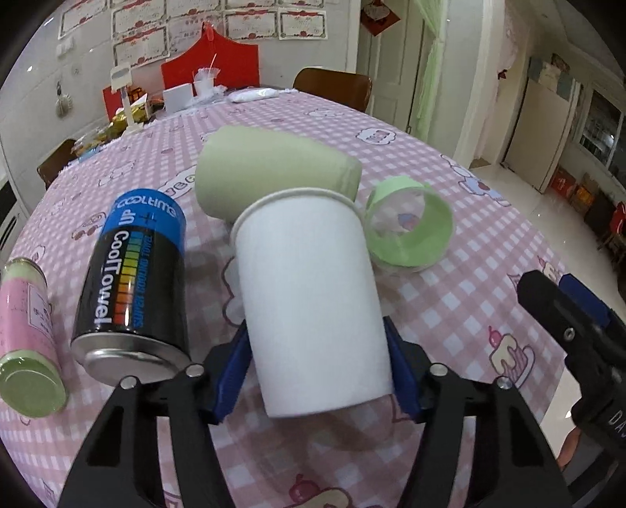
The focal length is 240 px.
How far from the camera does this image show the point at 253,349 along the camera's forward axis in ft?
0.288

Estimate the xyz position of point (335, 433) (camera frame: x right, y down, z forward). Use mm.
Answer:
(11, 86, 98)

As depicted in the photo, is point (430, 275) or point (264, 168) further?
point (430, 275)

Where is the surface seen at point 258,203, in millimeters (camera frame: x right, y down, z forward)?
(-23, -24, 97)

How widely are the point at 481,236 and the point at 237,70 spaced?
1052 mm

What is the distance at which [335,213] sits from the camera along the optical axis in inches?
3.87

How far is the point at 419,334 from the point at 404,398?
0.233 ft

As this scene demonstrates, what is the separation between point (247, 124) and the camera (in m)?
0.387

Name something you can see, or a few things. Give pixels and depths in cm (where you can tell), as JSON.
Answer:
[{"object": "pale green cup", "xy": [270, 176], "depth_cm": 13.7}, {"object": "bright green cup", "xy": [411, 231], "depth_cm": 18.1}, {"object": "pink can", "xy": [27, 336]}, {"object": "white paper cup", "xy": [313, 301], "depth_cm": 8.1}]

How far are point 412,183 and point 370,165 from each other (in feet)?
0.497

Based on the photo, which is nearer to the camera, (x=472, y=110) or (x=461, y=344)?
(x=461, y=344)

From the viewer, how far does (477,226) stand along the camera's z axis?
209mm

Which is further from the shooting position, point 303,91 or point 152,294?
point 303,91

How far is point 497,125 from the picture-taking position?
1.944 meters

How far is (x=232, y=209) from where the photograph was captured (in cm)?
15.5

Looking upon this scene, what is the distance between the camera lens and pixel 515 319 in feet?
0.451

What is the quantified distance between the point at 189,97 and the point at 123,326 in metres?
0.831

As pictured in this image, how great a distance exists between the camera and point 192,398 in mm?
59
